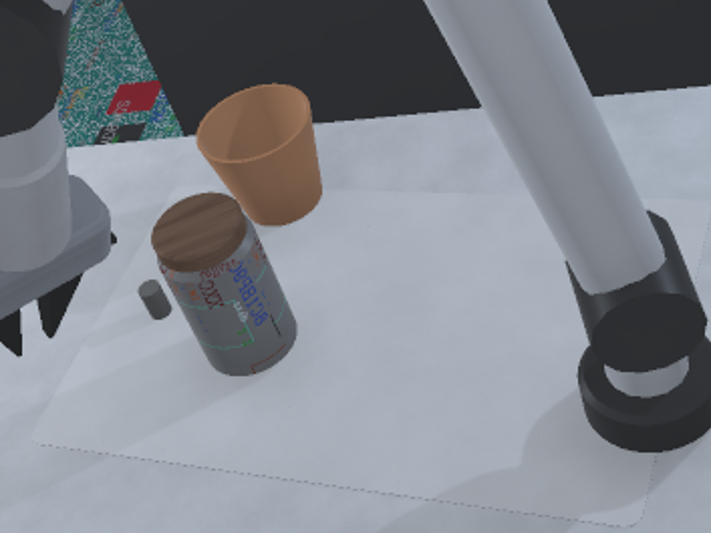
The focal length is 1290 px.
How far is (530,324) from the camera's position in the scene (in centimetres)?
86.6

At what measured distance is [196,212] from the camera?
847 mm

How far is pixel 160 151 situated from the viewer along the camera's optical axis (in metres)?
1.119

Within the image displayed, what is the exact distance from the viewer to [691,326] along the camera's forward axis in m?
0.702

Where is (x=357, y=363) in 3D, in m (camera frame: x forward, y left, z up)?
(0.883, -0.001, -0.066)

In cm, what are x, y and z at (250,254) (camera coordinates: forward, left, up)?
(84.0, 6.8, 0.8)

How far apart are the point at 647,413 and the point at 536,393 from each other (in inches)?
3.64

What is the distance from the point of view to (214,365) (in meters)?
0.900

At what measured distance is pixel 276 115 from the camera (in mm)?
1015

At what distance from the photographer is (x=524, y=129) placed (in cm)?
61.6

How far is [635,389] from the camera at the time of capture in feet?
2.473
